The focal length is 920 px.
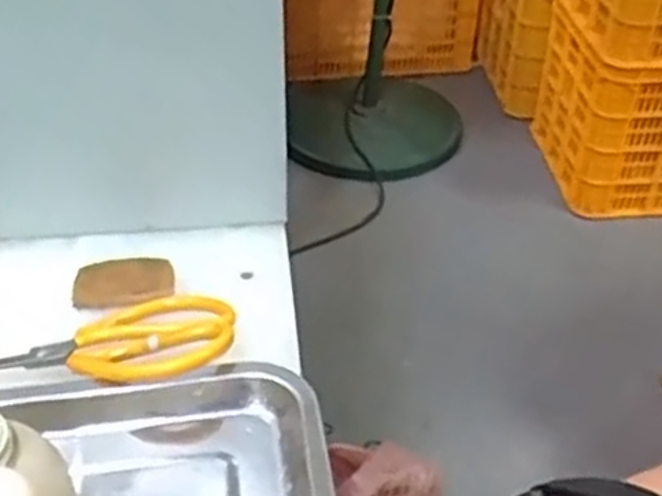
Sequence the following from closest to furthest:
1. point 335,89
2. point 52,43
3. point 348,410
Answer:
point 52,43, point 348,410, point 335,89

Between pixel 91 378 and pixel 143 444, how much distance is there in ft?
0.183

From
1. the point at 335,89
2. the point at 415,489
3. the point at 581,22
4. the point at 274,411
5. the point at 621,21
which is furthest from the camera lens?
the point at 335,89

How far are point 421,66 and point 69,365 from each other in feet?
7.660

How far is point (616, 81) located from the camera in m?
2.005

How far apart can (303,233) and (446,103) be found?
0.576 metres

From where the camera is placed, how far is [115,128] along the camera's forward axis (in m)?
0.674

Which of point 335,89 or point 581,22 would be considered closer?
point 581,22

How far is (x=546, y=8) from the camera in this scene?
7.908ft

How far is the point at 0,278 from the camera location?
25.86 inches

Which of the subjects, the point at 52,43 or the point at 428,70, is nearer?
the point at 52,43

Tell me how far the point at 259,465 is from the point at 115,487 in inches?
3.16

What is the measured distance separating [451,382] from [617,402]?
310mm

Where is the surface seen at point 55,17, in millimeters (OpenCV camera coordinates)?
(-190, -159, 631)

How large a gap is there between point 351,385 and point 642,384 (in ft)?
1.803

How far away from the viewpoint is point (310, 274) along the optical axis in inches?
67.62

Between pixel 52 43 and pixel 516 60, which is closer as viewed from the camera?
pixel 52 43

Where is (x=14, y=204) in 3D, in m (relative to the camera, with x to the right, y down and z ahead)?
(-0.233, -0.032, 0.675)

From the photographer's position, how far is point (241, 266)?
2.209 ft

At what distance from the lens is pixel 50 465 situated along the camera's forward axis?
1.559 ft

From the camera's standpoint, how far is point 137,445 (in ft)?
1.716

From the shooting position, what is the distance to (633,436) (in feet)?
5.649

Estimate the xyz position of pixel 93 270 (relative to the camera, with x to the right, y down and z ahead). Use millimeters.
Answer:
(-168, 16, 651)
